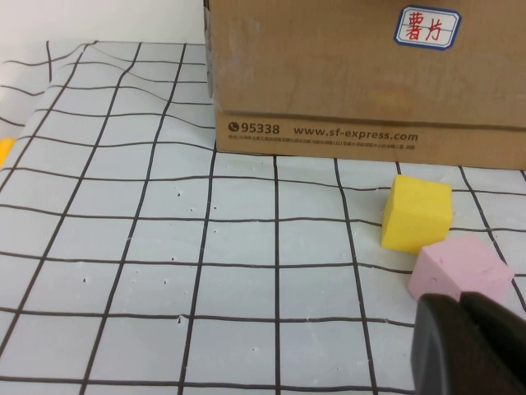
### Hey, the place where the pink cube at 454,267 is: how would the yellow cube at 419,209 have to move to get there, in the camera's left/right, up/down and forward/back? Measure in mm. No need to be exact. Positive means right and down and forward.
(7, 31, -35)

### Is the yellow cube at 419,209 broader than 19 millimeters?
yes

